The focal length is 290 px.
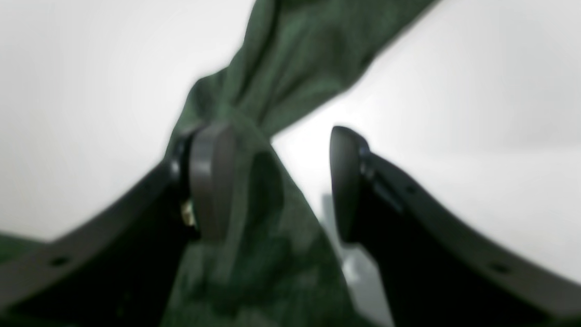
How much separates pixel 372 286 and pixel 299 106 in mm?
109

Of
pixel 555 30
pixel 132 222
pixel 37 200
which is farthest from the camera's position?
pixel 37 200

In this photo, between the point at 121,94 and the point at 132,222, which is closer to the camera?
the point at 132,222

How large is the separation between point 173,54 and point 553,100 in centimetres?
22.4

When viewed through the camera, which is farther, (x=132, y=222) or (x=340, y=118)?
(x=340, y=118)

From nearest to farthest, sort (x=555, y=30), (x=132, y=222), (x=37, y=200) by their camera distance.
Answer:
(x=132, y=222)
(x=555, y=30)
(x=37, y=200)

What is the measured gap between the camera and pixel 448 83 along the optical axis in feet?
0.54

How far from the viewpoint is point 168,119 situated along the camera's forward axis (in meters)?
0.19

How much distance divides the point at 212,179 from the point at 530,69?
0.18 metres

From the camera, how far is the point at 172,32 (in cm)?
18.6

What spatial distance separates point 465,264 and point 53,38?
277mm

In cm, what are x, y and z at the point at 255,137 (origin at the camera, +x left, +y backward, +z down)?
(2.0, -15.9, -1.4)

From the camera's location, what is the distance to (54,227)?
20.4cm

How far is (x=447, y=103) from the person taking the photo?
16.3 cm

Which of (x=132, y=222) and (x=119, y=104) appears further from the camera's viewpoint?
(x=119, y=104)

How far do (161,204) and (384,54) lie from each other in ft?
0.49

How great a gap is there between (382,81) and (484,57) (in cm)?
5.4

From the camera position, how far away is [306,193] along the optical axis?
16.2 cm

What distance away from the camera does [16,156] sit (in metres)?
0.21

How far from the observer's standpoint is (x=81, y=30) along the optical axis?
19.7 cm

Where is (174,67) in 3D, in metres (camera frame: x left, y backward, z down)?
(0.077, -0.187, -0.064)

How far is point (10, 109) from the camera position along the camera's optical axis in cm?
20.8

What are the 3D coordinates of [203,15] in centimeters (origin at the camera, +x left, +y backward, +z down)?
(5.7, -18.3, -9.6)
